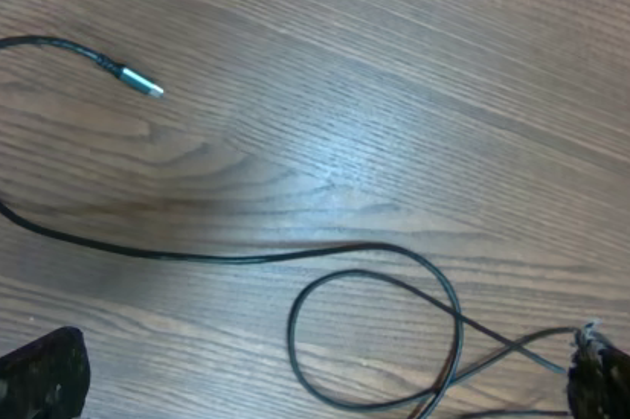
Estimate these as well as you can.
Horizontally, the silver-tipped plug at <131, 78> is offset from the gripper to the left.
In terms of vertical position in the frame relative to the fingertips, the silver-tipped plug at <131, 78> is further up.
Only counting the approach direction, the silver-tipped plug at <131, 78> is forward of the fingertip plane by 9.9 inches.
